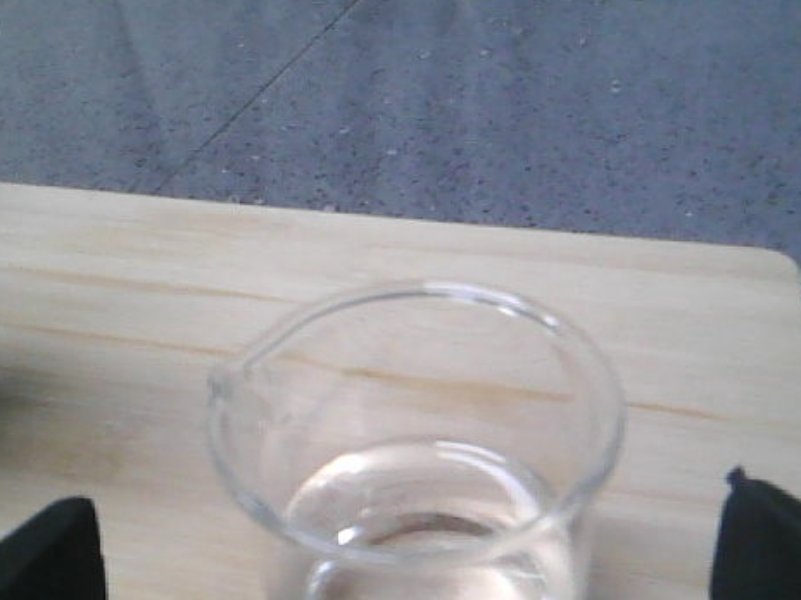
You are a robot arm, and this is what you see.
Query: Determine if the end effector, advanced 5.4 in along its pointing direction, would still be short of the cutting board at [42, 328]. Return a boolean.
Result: False
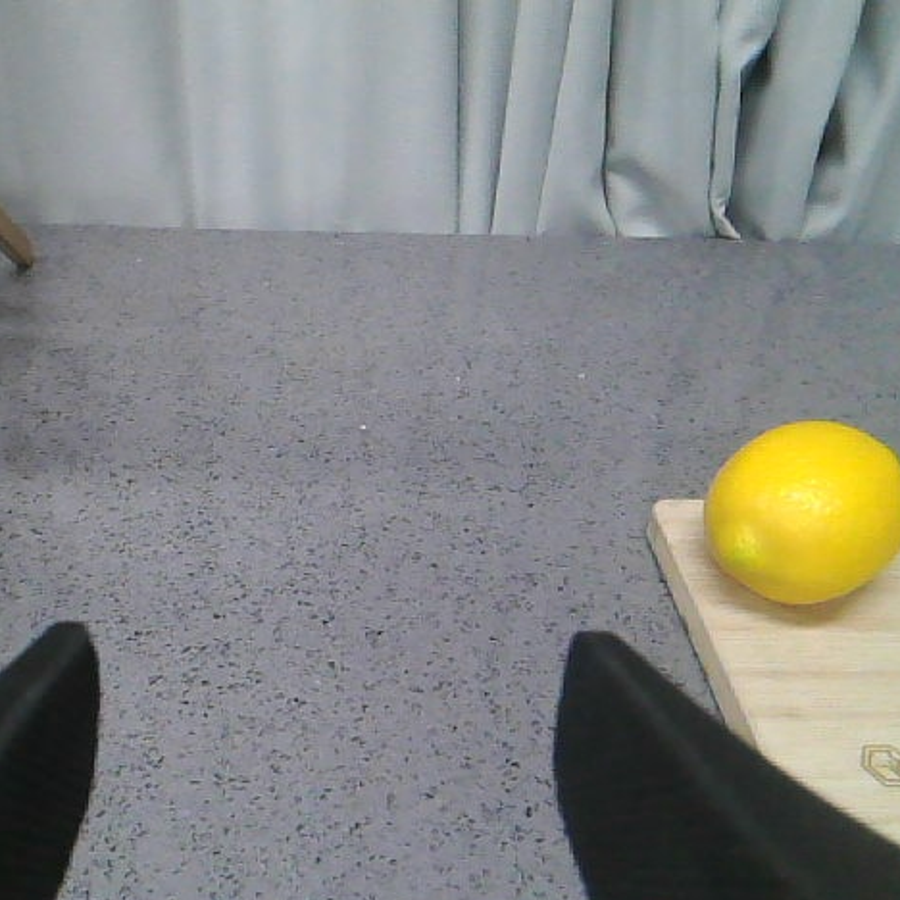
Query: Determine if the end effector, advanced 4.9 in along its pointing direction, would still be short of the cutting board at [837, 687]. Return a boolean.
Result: True
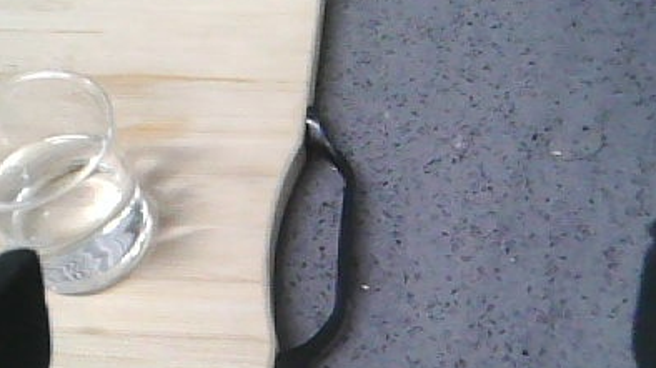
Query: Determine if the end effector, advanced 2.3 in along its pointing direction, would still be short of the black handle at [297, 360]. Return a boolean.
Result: True
